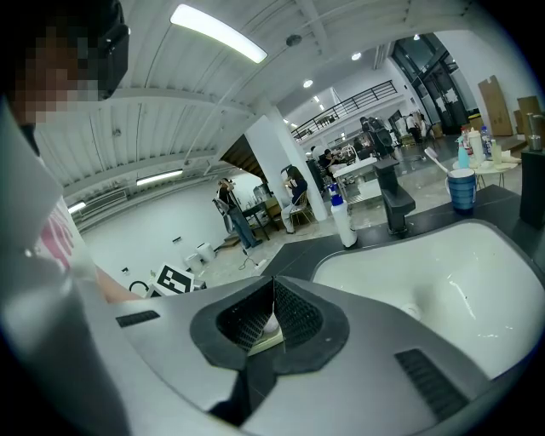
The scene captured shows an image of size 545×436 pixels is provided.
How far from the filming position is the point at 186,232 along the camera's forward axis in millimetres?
3681

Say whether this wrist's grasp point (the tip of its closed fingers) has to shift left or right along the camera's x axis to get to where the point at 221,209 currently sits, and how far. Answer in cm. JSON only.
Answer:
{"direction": "left", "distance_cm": 113.2}

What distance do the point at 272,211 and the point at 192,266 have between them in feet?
9.081

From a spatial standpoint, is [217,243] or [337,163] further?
[217,243]

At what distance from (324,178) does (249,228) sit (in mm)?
2692

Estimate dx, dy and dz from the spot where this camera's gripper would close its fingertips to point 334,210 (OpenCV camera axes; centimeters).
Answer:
(15.9, -5.9, 20.3)

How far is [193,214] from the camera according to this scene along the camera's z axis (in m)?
3.985

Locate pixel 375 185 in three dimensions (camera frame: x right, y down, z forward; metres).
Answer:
(1.520, -0.417, 1.614)

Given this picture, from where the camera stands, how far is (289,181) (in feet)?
7.101

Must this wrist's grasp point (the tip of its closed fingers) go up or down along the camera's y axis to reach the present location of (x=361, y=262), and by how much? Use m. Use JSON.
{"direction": "down", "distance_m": 0.063}

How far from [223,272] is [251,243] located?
924 millimetres

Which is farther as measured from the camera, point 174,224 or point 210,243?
point 210,243

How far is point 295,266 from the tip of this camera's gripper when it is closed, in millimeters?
281

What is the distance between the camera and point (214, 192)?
4.698m

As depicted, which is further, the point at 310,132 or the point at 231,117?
the point at 310,132

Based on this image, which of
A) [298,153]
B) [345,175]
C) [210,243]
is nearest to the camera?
[345,175]

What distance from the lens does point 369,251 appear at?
0.270 m

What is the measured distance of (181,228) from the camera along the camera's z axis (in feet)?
11.789

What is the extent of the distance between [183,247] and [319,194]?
4.184 metres

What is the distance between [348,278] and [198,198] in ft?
16.295

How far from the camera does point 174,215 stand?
3.504 metres

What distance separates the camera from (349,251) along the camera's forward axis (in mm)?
302

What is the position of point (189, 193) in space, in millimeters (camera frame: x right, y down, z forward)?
(-2984, -676, 3997)

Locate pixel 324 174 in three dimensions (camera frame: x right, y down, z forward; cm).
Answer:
(153.7, -119.1, 369.7)

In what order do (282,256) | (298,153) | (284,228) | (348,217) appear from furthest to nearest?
(284,228) → (298,153) → (282,256) → (348,217)

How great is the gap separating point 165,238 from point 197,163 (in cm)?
250.8

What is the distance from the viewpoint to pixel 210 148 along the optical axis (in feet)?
10.584
